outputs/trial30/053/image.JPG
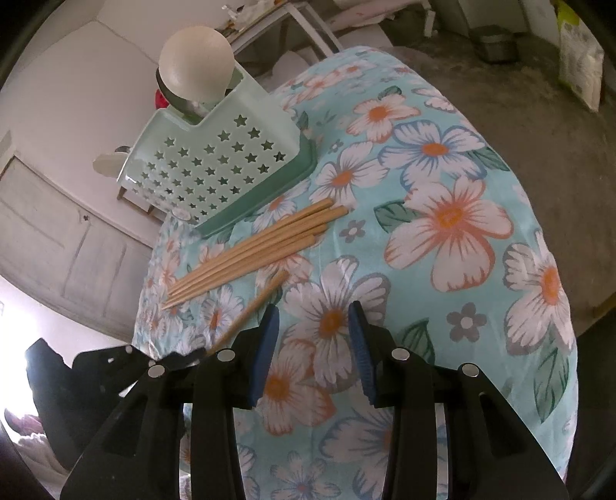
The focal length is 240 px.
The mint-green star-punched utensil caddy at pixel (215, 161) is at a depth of 7.1in.
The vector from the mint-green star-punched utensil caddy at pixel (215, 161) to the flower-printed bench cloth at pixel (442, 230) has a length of 7.1in.
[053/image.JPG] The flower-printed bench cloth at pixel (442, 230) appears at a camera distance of 4.3in.
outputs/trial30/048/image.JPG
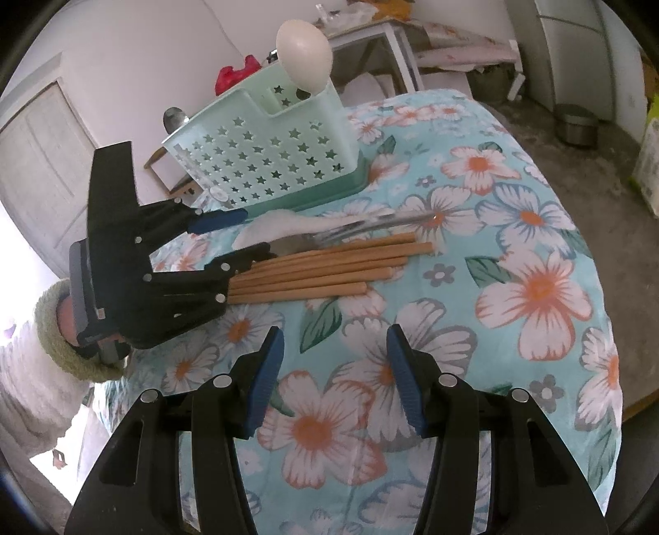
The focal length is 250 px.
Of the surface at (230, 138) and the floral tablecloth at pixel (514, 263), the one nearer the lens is the floral tablecloth at pixel (514, 263).
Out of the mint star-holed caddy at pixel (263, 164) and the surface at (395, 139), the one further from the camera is the surface at (395, 139).
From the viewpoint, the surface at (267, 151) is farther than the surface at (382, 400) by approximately 3.9in.
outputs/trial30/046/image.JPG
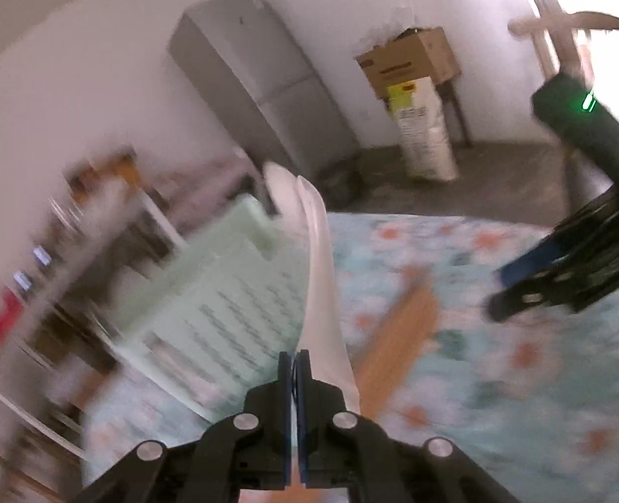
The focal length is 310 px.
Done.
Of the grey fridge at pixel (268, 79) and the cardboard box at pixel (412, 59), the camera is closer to the cardboard box.
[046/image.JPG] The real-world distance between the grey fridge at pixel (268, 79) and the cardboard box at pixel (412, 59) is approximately 38.9in.
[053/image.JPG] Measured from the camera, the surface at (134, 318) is 56.5in away.
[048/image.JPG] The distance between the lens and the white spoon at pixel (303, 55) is 4.4in.
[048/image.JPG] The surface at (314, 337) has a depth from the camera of 5.6in.
